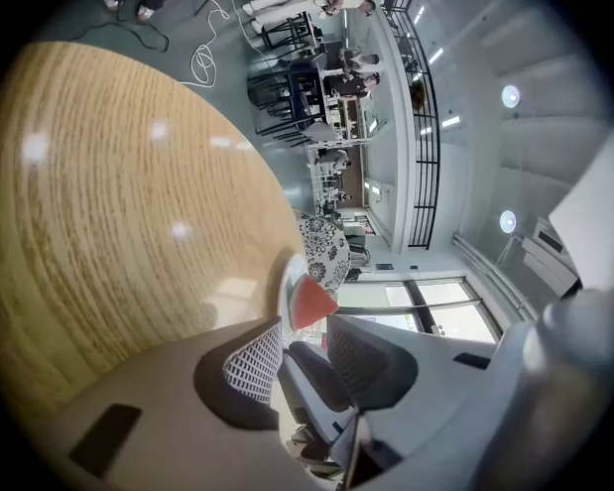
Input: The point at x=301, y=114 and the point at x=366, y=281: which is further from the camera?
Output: point at x=366, y=281
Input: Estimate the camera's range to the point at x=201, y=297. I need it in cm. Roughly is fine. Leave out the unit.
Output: 7
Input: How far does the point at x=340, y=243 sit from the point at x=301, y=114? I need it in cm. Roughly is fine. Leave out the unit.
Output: 143
